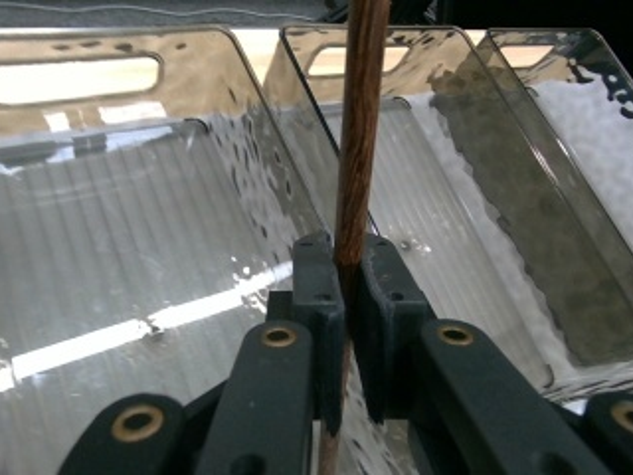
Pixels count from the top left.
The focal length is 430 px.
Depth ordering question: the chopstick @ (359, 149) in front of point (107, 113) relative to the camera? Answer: yes
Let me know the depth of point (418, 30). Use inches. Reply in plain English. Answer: From the lens, point (418, 30) is about 11.8 in away.
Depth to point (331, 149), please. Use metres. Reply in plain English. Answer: Relative to the camera, point (331, 149) sits at a depth of 0.222 m.
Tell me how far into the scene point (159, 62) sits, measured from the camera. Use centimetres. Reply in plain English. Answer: The z-distance from the camera to point (159, 62) is 22.7 cm.
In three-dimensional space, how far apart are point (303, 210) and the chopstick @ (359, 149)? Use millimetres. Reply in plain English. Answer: As the crow flies, point (303, 210) to the chopstick @ (359, 149) is 130 mm.
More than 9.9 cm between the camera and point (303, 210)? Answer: yes
